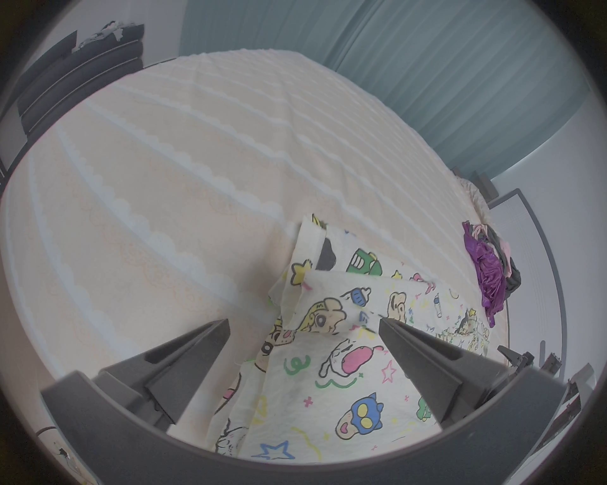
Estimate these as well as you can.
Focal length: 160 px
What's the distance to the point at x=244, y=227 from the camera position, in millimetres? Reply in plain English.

The estimated depth of the point at x=244, y=227 from the camera is 139 mm.

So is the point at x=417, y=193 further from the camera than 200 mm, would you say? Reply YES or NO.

YES.

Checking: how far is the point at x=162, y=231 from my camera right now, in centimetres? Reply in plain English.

In camera coordinates, the point at x=162, y=231 has a depth of 10.6 cm.

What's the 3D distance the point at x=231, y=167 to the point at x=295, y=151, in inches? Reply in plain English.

In the real scene, the point at x=231, y=167 and the point at x=295, y=151 are separated by 3.8 in, point to point.

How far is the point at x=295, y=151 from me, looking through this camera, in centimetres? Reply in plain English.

The point at x=295, y=151 is at a depth of 21.0 cm.

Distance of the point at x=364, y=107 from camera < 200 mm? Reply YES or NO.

NO.

